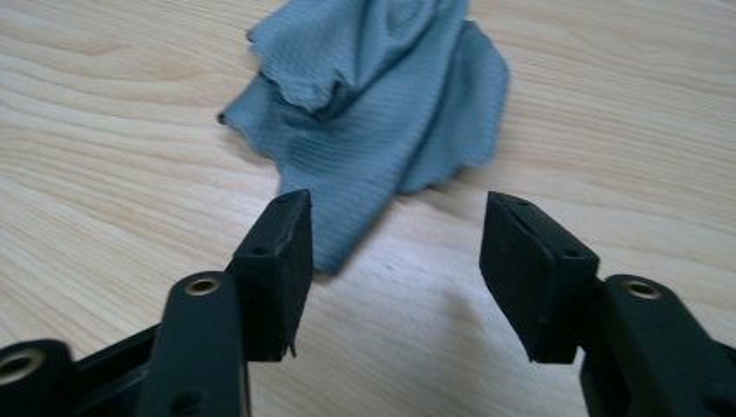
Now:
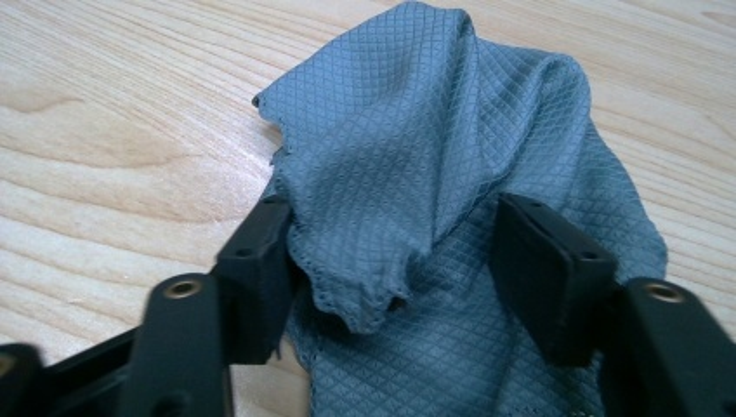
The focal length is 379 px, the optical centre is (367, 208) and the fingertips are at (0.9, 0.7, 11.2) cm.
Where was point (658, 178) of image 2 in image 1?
[533, 67]
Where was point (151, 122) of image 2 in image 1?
[179, 56]
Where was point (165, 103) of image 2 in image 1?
[188, 45]
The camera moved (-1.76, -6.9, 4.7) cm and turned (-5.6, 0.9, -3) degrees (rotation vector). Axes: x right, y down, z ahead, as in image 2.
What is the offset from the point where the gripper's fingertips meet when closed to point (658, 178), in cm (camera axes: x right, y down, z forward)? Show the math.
Same point in image 1: (533, 67)
Lens distortion: small
Without the rotation = (533, 67) rotated by (5.6, -0.9, 3) degrees = (541, 34)
Disparity in y = 34 - 178 = -144 px
Pixels from centre = 34 - 208 = -174 px
Depth = (focal length · move down - pixels from centre · move ahead) / disparity = (379 · (-6.9) - (-174) · 4.7) / (-144) = (-2615.1 - (-817.8)) / (-144) = -1797.3 / (-144) = 12.5 cm
Right of the camera = (x - centre x) · depth / focal length = (658 - 367) · 12.5 / 379 = 9.6 cm
Down from the camera = (y - centre y) · depth / focal length = (178 - 208) · 12.5 / 379 = -1.0 cm
From the fingertips = (right, down, depth) - fingertips = (9.6, -1.0, 12.5) - (0.9, 0.7, 11.2) = (8.7, -1.7, 1.3) cm
Would the fingertips close on that exact spot? no
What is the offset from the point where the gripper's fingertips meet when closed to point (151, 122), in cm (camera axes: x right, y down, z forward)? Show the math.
Same point in image 1: (179, 56)
Lens distortion: small
Without the rotation = (179, 56) rotated by (5.6, -0.9, 3) degrees = (172, -1)
Disparity in y = -1 - 122 = -123 px
Pixels from centre = -1 - 208 = -209 px
Depth = (focal length · move down - pixels from centre · move ahead) / disparity = (379 · (-6.9) - (-209) · 4.7) / (-123) = (-2615.1 - (-982.3)) / (-123) = -1632.8 / (-123) = 13.3 cm
Right of the camera = (x - centre x) · depth / focal length = (151 - 367) · 13.3 / 379 = -7.6 cm
Down from the camera = (y - centre y) · depth / focal length = (122 - 208) · 13.3 / 379 = -3.0 cm
From the fingertips = (right, down, depth) - fingertips = (-7.6, -3.0, 13.3) - (0.9, 0.7, 11.2) = (-8.5, -3.7, 2.1) cm
Would the fingertips close on that exact spot? no
